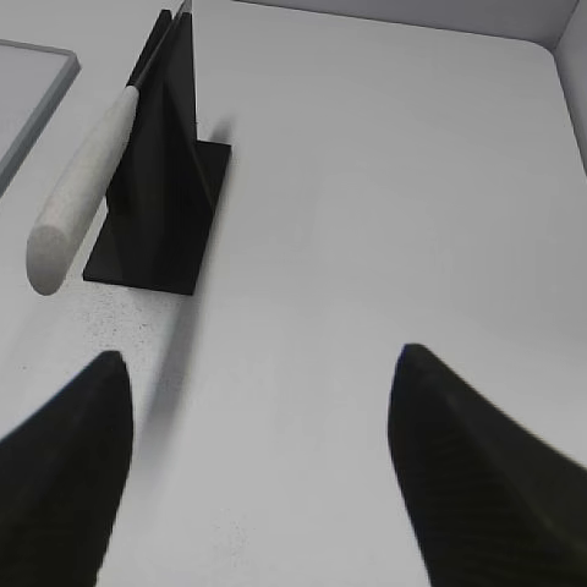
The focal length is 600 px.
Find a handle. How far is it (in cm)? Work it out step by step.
Pixel: (82, 188)
Edge pixels: (60, 177), (102, 197)
Size in pixels = sqrt((102 - 60)^2 + (197 - 177)^2) = 47 px
True size ≈ 2.0 cm
Distance = focal length * true size / size in pixels = 600 * 2.0 / 47 = 25.5 cm
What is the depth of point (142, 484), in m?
0.34
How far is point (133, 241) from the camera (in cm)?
38.4
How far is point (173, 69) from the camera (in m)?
0.39
